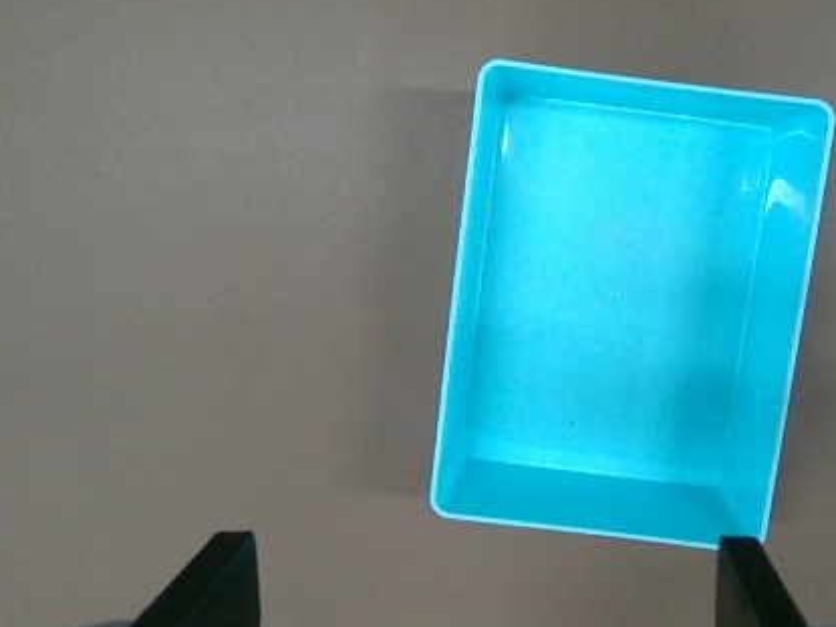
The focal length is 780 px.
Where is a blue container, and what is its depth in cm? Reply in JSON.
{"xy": [631, 299], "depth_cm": 63.8}
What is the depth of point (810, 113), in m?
0.54
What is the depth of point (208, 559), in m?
0.14
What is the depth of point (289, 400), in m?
0.65
